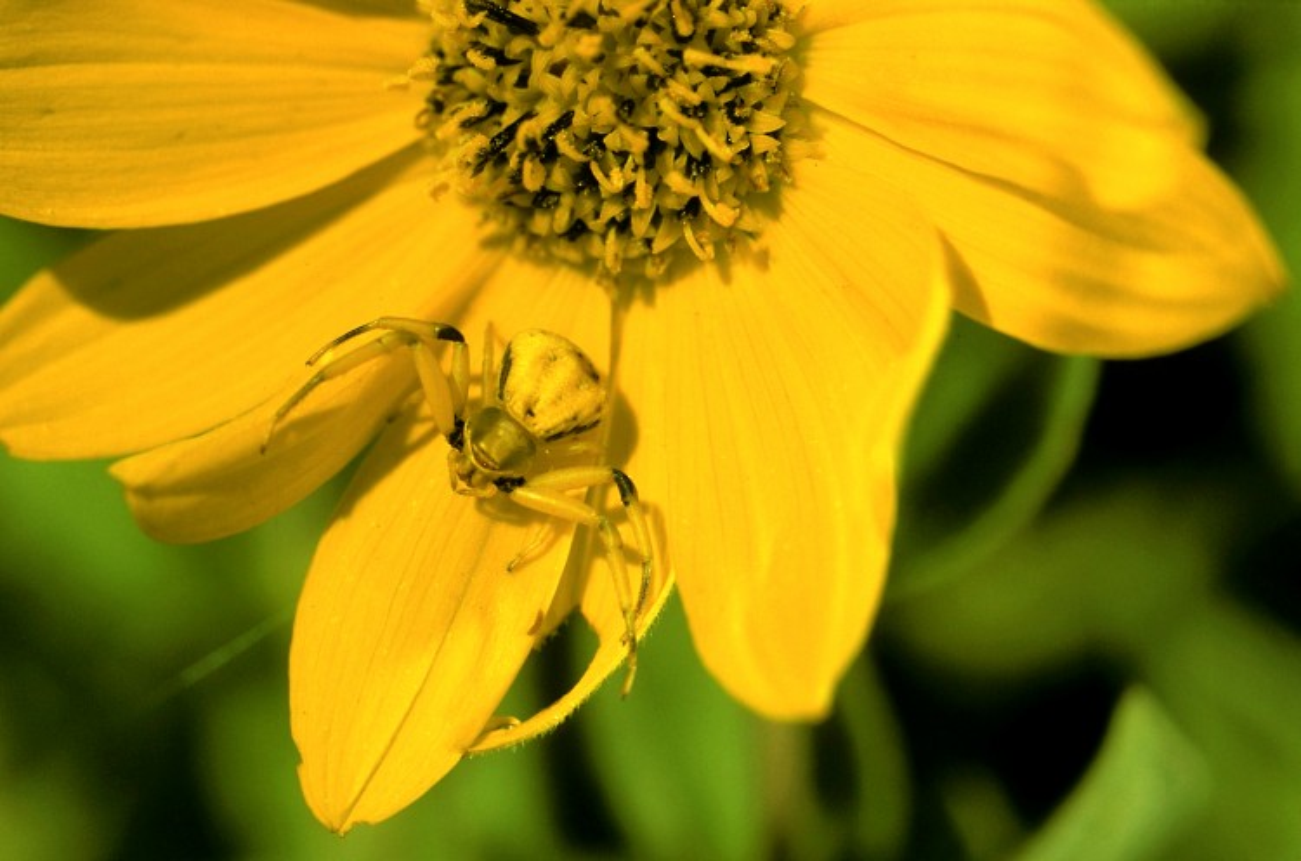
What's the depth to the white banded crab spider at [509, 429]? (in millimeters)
91 mm
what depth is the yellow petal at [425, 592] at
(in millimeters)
92 mm
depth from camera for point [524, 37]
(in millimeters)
93 mm
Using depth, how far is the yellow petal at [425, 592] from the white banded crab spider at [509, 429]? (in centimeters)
0.8 cm
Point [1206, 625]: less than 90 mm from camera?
no
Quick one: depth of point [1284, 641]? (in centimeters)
11.3 cm
